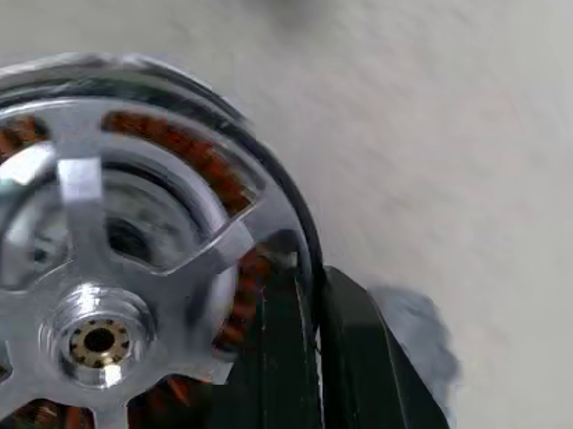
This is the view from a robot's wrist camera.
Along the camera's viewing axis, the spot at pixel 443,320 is 19 centimeters out.
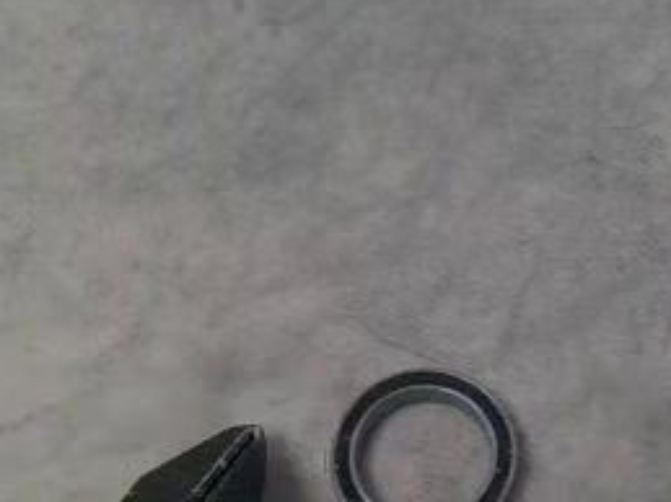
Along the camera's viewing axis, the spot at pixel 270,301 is 12 centimeters out.
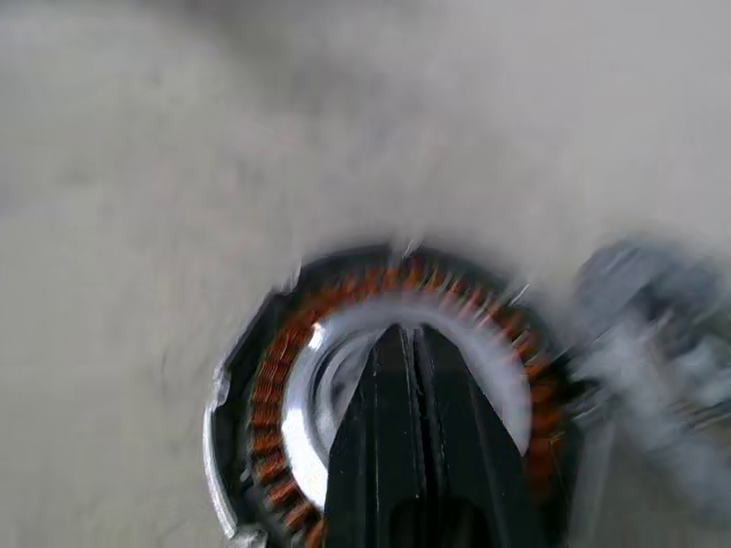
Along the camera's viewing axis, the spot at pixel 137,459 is 12 centimeters out.
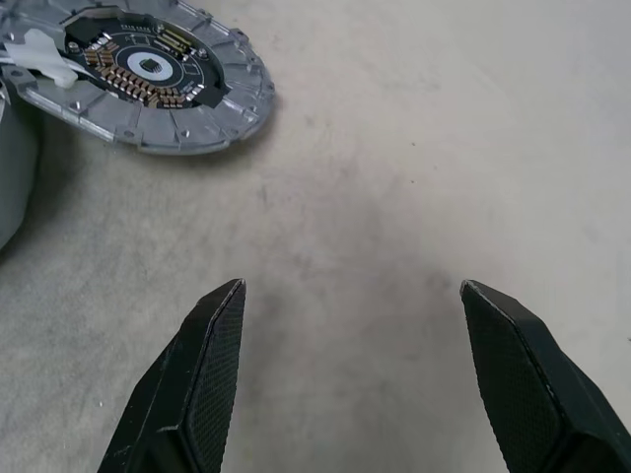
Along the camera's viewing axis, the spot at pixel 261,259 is 14 centimeters out.
